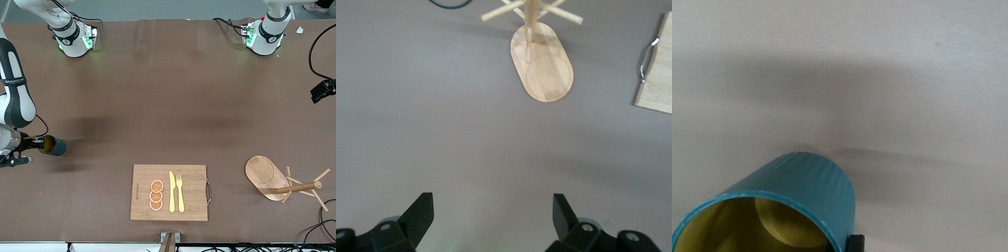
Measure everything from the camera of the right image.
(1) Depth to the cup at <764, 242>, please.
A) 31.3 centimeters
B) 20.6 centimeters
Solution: B) 20.6 centimeters
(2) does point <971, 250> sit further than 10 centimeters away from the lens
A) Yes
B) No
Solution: A) Yes
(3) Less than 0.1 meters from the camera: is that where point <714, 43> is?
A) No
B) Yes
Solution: A) No
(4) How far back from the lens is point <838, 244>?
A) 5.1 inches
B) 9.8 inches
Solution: A) 5.1 inches
